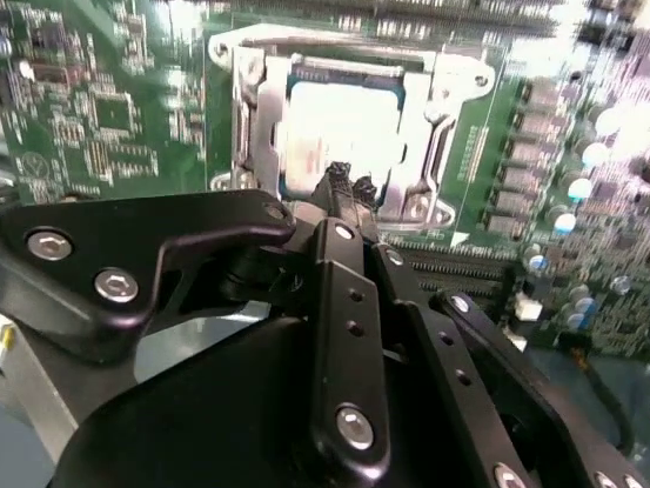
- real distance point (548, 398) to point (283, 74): 0.129 meters
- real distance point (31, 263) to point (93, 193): 0.154 meters
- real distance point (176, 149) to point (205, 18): 0.053 meters
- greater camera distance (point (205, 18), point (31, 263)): point (205, 18)
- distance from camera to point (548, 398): 0.097 meters
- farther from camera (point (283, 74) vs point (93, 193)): point (93, 193)
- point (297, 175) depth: 0.184 meters
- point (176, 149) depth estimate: 0.190 meters
